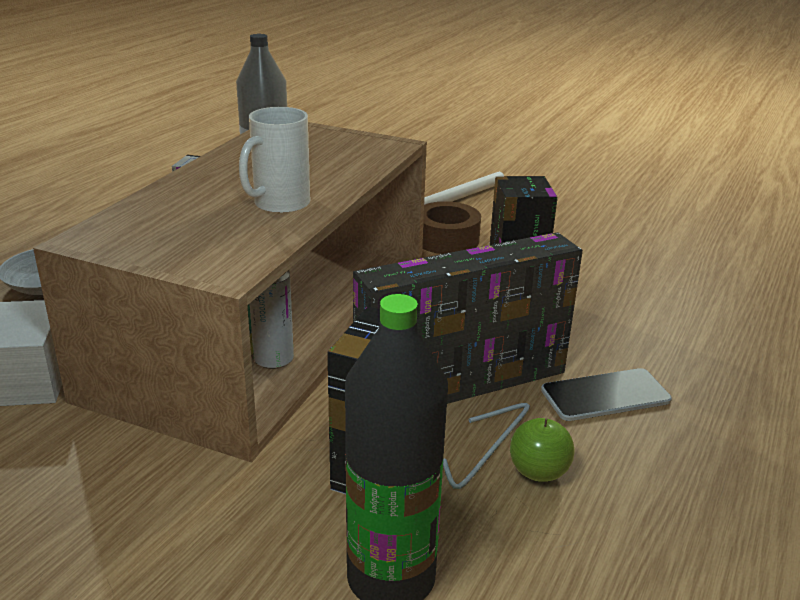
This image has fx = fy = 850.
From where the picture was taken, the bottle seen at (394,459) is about 0.709 m away.
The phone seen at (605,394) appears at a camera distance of 1.095 m.
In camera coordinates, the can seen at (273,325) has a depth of 1.076 m.
